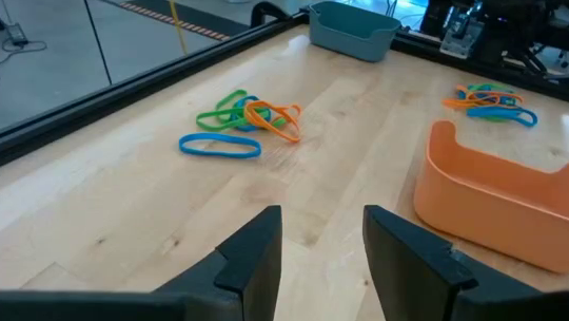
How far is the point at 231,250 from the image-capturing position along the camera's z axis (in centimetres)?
7.3

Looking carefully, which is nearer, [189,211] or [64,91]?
[189,211]

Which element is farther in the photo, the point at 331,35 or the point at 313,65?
the point at 331,35

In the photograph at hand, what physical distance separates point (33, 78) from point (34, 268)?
2395 mm

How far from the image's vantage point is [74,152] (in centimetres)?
30.6

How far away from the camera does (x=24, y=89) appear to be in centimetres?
198.8

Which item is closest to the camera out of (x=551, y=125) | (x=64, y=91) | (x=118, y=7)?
(x=551, y=125)

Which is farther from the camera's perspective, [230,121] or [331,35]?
[331,35]

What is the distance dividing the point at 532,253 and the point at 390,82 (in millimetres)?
336

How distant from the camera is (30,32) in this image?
8.585ft

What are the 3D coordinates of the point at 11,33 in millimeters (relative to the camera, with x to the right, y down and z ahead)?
(-2004, -930, 2536)

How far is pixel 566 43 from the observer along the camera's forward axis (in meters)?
0.822

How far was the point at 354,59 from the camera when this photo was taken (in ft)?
1.936

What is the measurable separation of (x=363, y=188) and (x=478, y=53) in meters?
0.467

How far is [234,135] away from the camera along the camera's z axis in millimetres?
362

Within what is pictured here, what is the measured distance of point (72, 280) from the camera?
8.36 inches

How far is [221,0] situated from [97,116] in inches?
158.85

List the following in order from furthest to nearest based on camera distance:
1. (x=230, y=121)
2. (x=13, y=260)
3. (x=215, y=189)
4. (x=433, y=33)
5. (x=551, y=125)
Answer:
(x=433, y=33), (x=551, y=125), (x=230, y=121), (x=215, y=189), (x=13, y=260)

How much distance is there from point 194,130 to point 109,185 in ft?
0.346

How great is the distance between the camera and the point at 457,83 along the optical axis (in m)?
0.565

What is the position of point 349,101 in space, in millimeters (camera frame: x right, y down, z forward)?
(87, -78, 459)

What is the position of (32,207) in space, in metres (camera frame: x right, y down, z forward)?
(-0.186, 0.035, 0.253)

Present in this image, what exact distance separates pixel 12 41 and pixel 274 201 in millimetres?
3010
